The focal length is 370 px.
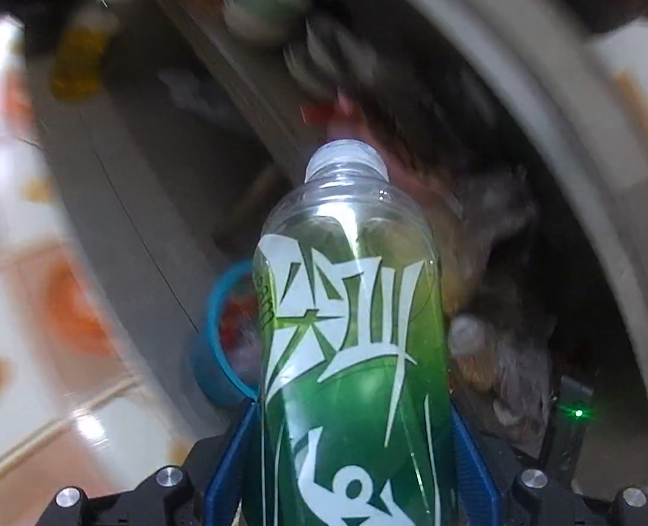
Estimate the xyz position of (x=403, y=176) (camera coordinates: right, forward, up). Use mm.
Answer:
(121, 547, 138)

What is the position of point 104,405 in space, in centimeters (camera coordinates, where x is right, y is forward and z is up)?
(-11.9, 15.8, -7.0)

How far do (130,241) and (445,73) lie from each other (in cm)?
76.2

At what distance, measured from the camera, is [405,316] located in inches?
4.14

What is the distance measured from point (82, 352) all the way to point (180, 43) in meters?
1.05

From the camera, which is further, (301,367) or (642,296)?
(642,296)

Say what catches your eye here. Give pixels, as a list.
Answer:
- clear plastic bottle (346, 370)

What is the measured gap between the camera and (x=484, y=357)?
574 millimetres

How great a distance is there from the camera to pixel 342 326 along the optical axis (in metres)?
0.10

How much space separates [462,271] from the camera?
0.56 meters

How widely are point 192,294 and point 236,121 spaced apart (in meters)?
0.54

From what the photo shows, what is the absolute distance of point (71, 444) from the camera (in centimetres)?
13.6

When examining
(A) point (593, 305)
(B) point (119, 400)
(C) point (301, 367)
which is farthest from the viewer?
(A) point (593, 305)

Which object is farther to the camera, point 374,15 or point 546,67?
point 374,15

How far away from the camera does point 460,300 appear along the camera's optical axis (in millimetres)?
591

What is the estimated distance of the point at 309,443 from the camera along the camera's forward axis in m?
0.08

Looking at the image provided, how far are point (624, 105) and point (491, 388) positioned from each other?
528 millimetres

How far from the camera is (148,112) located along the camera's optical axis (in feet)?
2.87
